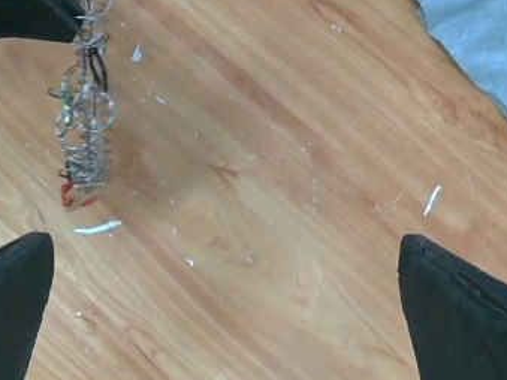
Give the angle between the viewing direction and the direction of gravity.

12 deg

